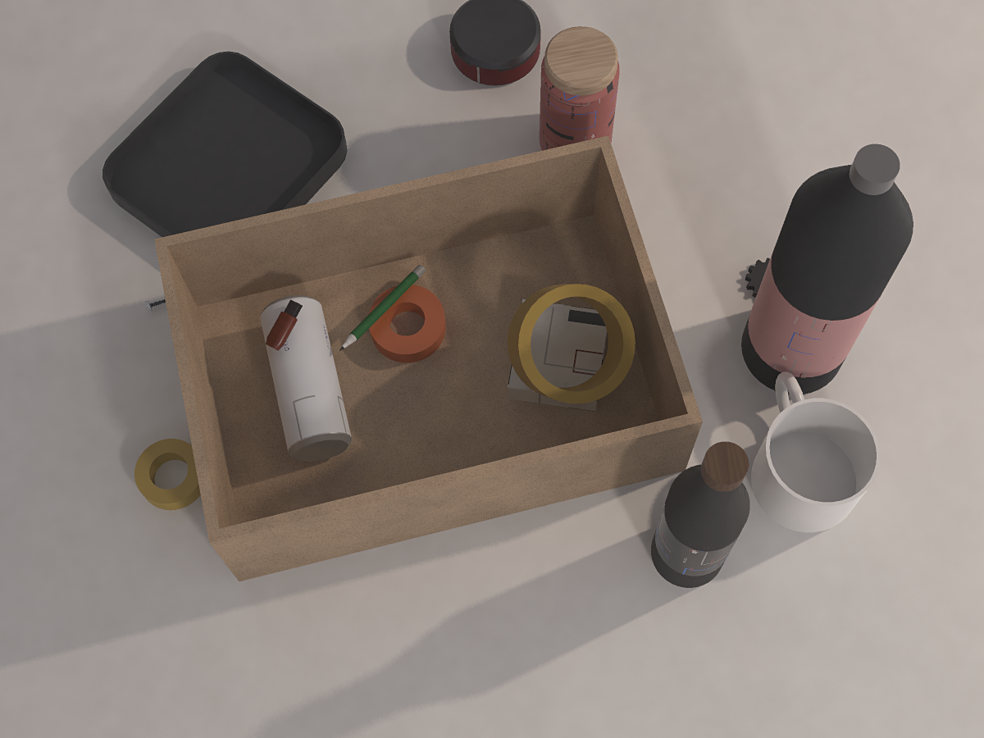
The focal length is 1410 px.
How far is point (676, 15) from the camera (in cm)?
135.4
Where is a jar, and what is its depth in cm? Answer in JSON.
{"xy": [578, 88], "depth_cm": 116.8}
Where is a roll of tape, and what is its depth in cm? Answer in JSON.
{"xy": [614, 354], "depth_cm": 115.2}
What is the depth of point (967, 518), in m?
1.162
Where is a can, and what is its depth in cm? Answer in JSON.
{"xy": [307, 384], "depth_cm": 115.6}
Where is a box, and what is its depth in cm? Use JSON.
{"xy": [563, 353], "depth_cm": 119.1}
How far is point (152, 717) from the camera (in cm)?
111.2
